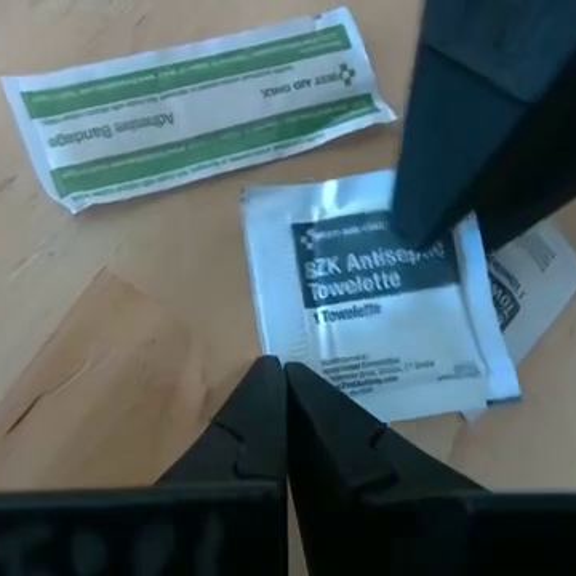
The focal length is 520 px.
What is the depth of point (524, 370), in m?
0.126
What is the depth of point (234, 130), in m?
0.123
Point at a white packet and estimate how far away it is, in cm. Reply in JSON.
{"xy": [143, 122], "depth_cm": 11.8}
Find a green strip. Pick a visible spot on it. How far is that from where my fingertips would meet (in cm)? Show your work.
Where the fingertips would meet: pixel (289, 382), depth ≈ 11.0 cm
Green strip: pixel (50, 103), depth ≈ 11.4 cm
Ahead = object depth - fingertip depth = 11.4 - 11.0 = 0.4 cm
Right of the fingertips ≈ -5.2 cm
Down from the fingertips ≈ -6.1 cm
Distance = sqrt(ahead^2 + right^2 + down^2) = sqrt(0.4^2 + (-5.2)^2 + (-6.1)^2) = 8.0 cm
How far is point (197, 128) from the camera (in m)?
0.121
